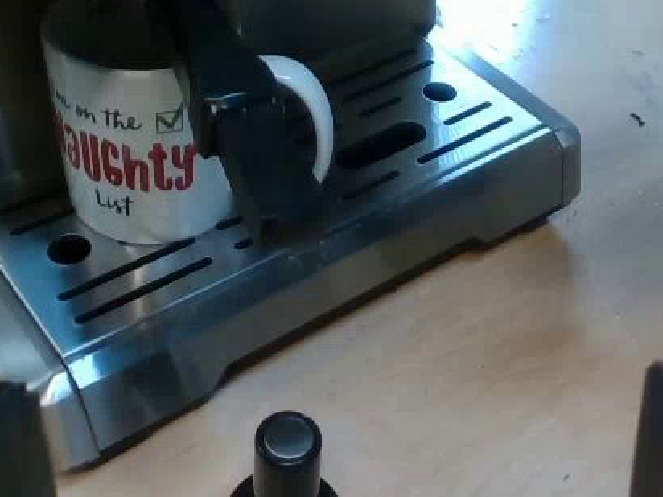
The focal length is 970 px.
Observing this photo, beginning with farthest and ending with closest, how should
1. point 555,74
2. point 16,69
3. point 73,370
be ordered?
point 555,74 → point 16,69 → point 73,370

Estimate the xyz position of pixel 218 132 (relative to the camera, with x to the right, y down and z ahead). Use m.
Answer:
(-0.033, -0.034, 0.281)

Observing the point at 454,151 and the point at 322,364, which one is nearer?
the point at 322,364

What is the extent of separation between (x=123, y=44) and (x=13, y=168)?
102 mm

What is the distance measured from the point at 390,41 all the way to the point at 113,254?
0.224 m

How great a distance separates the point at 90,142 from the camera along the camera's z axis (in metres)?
0.394

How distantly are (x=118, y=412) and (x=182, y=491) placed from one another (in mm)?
45

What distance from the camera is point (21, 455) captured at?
109 mm

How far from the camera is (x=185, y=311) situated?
0.409 metres

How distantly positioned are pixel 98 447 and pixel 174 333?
0.055 metres

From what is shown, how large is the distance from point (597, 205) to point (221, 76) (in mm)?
328

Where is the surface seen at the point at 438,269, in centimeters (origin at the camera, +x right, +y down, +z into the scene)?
(5.6, 1.1, 51.4)

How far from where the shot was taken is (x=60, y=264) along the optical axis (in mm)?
421

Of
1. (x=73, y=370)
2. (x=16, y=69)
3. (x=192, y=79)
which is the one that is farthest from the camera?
(x=16, y=69)

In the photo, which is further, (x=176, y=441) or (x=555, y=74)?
(x=555, y=74)

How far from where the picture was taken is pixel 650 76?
25.80 inches

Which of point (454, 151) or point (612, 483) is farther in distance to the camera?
point (454, 151)

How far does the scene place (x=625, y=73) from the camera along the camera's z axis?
65.7 cm

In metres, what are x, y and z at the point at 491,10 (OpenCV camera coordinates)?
(0.115, -0.172, 0.704)

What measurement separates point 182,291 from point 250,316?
0.031 m

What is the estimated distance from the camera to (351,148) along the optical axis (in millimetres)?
495

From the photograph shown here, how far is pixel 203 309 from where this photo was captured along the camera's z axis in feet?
1.349

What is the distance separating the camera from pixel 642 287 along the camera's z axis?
51.5 centimetres
